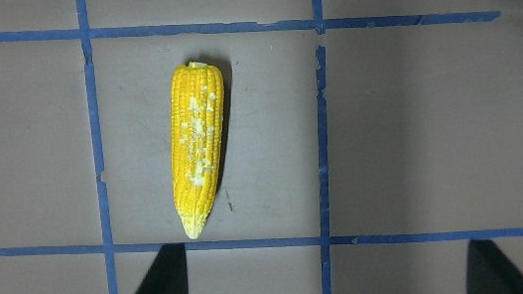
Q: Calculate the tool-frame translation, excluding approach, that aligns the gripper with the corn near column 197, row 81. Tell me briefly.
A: You'd move 3.9 inches to the left and 1.3 inches up.
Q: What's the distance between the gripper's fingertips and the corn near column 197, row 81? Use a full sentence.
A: Right now, the corn near column 197, row 81 is 11.8 inches from the gripper tips.
